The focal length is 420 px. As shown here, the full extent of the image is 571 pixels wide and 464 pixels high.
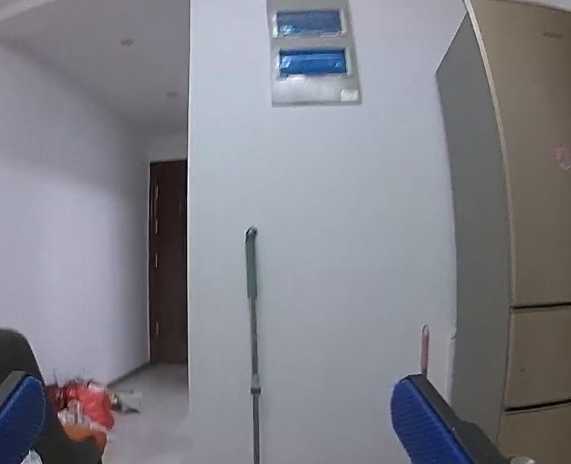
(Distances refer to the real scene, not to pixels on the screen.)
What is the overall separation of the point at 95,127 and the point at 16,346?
2.727 meters

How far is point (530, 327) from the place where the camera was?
869mm

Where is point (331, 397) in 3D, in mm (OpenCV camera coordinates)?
(174, 567, 1358)

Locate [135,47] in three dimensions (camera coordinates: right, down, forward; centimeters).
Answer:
(-90.9, -119.1, 234.3)

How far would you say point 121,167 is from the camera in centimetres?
362.1

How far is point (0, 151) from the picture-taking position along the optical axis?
195.2 cm

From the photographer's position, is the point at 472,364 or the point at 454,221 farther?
the point at 454,221

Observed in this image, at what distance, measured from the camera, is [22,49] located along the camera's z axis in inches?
81.38

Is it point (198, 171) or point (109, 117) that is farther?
point (109, 117)

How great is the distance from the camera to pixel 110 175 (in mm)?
3387

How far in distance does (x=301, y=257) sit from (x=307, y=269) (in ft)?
0.152

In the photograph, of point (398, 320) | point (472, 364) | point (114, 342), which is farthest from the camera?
point (114, 342)

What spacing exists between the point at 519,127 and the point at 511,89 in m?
0.102

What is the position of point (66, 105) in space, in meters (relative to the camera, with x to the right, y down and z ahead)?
(-1.576, -0.966, 2.663)

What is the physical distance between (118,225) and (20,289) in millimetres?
1469

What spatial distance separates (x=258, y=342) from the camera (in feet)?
4.593

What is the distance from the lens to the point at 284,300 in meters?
1.410

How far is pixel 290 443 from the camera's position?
4.425ft

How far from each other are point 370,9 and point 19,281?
2375 millimetres

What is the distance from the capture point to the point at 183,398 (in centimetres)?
306.6

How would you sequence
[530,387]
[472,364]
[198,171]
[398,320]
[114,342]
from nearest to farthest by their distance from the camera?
[530,387] → [472,364] → [398,320] → [198,171] → [114,342]

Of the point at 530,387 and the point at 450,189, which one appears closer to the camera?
the point at 530,387

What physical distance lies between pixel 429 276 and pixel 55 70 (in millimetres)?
2709
